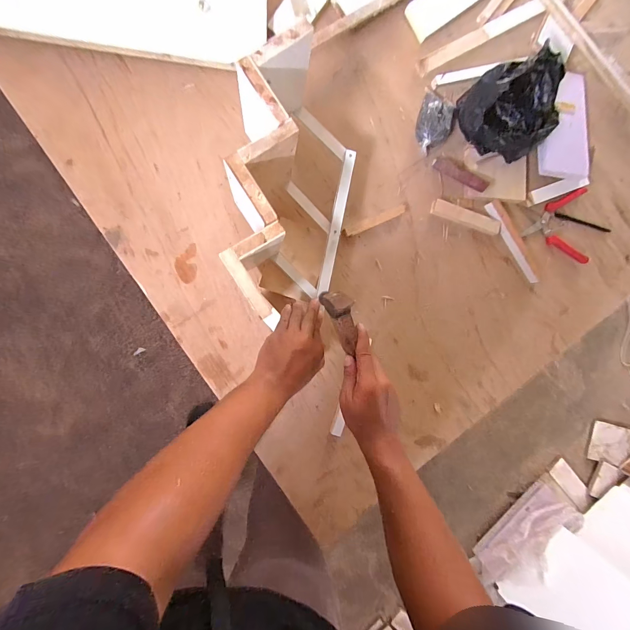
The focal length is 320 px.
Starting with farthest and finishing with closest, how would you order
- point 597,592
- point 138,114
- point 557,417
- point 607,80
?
point 557,417
point 597,592
point 607,80
point 138,114

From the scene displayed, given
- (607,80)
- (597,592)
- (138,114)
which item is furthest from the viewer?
(597,592)

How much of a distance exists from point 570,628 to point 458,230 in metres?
1.64

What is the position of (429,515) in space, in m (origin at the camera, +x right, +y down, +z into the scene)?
(0.143, 0.250, 0.398)

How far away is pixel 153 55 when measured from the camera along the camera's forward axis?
0.51 m

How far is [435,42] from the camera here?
60.1 cm

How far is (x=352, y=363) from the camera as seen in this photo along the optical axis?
45.8cm

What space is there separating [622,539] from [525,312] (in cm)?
157.5

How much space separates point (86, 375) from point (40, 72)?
96.5 cm

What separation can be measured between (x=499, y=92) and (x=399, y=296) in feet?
1.27

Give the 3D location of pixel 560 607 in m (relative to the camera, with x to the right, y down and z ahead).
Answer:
(0.934, 1.111, 1.216)

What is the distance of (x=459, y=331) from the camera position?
24.47 inches

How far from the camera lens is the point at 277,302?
547mm

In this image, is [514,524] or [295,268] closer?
[295,268]

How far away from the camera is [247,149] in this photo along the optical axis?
14.77 inches

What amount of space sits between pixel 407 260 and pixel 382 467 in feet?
1.19

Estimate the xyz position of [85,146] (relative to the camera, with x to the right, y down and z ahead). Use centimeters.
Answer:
(-36.1, -26.4, 50.2)

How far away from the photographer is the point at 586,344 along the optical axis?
1.59 m

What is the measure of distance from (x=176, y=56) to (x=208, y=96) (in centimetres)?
7.1

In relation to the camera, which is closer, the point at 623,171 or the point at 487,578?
the point at 623,171

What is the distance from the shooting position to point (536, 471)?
55.55 inches

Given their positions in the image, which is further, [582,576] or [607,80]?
[582,576]

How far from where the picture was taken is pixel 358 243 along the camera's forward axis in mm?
588
